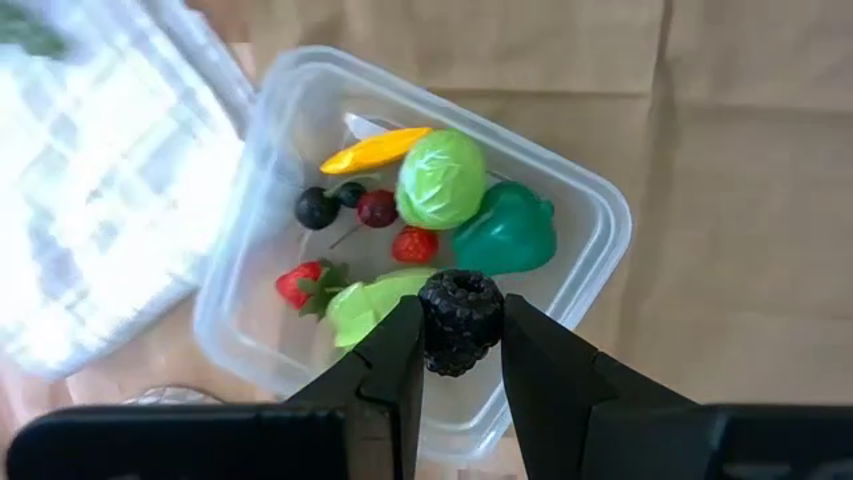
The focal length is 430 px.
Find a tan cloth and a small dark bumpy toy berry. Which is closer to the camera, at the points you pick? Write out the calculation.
Tan cloth: pixel (683, 92), depth ≈ 21.7 cm
Small dark bumpy toy berry: pixel (460, 295), depth ≈ 9.9 cm
Comparison: 9.9 < 21.7
Closer to the camera: small dark bumpy toy berry
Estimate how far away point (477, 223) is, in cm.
21.4
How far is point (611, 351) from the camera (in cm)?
26.7
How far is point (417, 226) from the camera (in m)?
0.215
